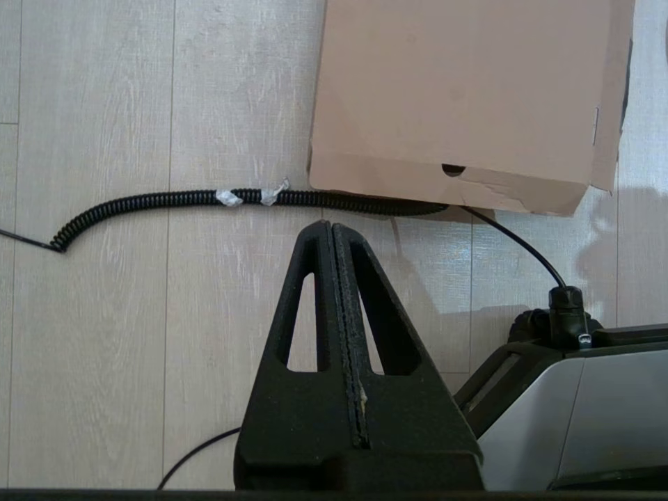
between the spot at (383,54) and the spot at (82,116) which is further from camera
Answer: the spot at (82,116)
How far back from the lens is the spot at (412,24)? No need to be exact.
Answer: 509 mm
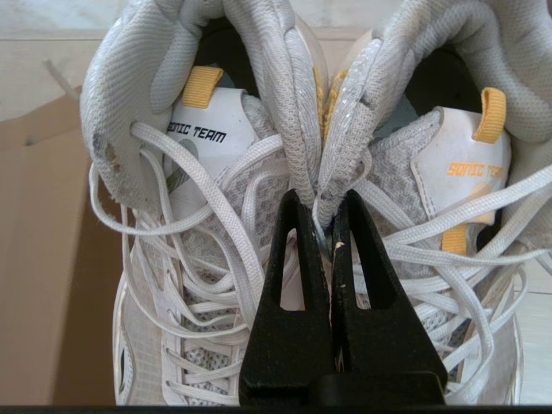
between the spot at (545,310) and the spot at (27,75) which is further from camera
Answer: the spot at (27,75)
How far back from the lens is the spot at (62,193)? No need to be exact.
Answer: 406 mm
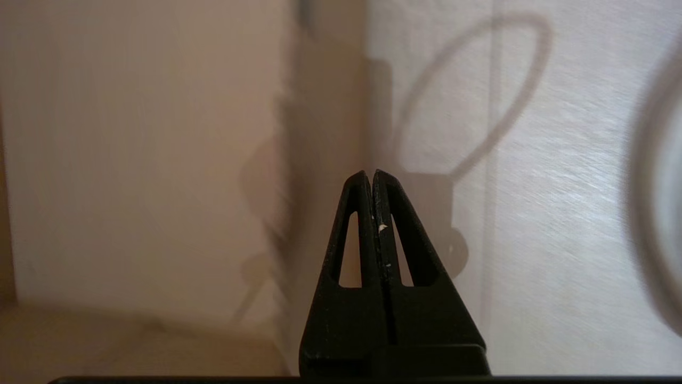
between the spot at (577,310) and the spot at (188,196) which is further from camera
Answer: the spot at (188,196)
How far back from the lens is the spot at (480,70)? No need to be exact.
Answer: 198 mm
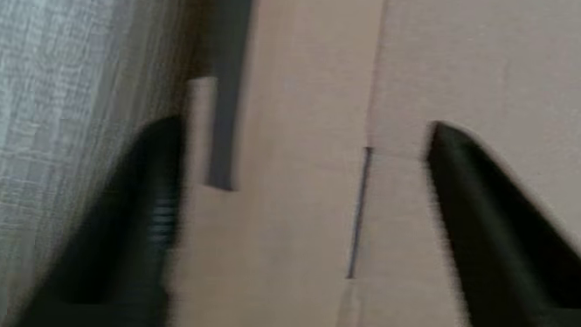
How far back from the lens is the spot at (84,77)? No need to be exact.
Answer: 143 mm
